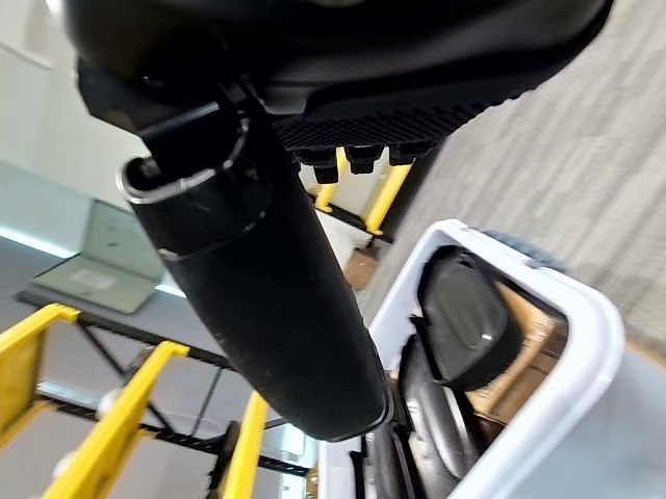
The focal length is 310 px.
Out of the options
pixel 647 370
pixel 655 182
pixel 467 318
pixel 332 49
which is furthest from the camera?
pixel 655 182

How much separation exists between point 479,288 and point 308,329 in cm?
41.6

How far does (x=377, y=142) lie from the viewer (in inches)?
3.02

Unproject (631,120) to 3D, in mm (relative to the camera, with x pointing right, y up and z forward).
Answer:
(808, 374, 831)

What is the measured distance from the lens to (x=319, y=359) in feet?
0.24

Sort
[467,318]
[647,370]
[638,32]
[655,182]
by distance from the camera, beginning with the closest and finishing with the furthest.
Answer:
[647,370] → [467,318] → [655,182] → [638,32]

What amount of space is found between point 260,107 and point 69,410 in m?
1.66

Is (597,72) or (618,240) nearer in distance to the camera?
(618,240)

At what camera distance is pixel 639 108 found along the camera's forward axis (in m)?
0.82

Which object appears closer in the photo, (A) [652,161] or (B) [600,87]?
(A) [652,161]

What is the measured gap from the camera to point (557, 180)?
101.9 cm

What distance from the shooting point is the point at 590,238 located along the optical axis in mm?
827

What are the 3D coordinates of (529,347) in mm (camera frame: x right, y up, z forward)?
(218, -98, 345)

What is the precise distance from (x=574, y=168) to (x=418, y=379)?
0.88 m

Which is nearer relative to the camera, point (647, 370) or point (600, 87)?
point (647, 370)

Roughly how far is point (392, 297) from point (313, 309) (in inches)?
22.64

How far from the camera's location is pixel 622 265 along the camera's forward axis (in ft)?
2.37

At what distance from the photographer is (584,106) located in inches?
40.07

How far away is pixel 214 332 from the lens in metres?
0.07

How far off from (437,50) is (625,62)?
1.32 meters

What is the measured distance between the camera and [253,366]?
0.07m

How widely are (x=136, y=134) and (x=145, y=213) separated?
13 mm

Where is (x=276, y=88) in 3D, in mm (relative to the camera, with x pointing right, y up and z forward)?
(-9, 29, 54)
